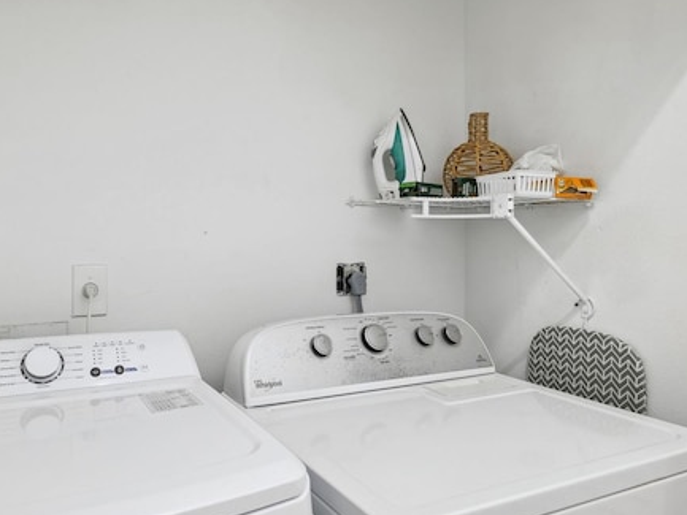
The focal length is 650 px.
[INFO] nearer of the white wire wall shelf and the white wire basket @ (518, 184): The white wire basket
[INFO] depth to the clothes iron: 1.86m
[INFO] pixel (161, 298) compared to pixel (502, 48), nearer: Pixel (161, 298)
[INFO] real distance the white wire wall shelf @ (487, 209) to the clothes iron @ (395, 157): 0.35m
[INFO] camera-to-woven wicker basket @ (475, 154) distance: 1.89m
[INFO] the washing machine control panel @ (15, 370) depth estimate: 1.35m
